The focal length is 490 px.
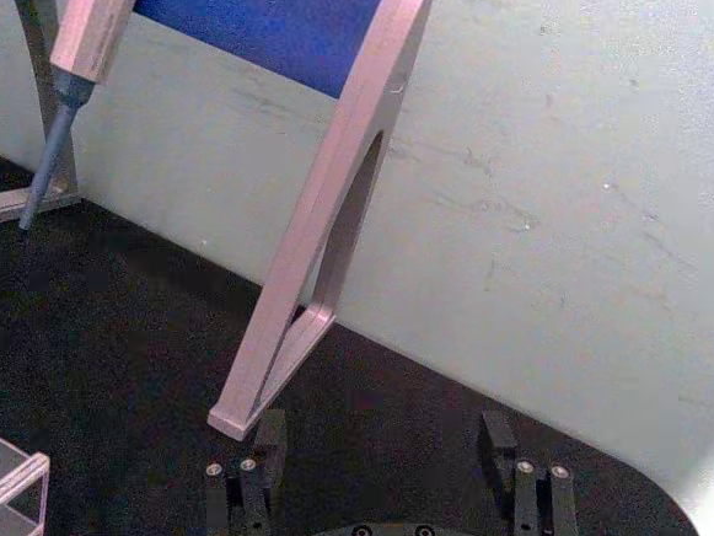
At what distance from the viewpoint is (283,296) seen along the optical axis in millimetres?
280

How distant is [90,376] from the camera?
11.89 inches

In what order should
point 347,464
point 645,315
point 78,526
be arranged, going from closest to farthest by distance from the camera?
point 78,526, point 347,464, point 645,315

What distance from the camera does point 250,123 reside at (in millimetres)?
423

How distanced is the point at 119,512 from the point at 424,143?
315mm

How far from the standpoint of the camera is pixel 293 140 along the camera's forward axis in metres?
0.42

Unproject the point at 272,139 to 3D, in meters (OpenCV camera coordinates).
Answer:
(-0.074, -0.112, 0.422)

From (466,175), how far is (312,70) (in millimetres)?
167

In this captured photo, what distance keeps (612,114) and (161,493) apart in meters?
0.38

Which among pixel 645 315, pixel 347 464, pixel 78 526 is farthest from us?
pixel 645 315

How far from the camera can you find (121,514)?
0.782 feet

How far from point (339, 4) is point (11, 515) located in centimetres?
27.4

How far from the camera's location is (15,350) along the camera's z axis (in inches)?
11.80

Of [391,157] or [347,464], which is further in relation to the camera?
[391,157]

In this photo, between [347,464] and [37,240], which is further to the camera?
[37,240]

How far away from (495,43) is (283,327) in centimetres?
25.1

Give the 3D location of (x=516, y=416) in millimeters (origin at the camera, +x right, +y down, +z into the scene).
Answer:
(142, 132, 427)

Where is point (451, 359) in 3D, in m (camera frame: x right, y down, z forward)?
(0.087, 0.084, 0.441)

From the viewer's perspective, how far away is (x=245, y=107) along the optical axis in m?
0.42

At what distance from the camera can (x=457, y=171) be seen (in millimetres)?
385

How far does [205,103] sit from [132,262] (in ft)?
0.51

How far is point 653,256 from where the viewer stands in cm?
36.8
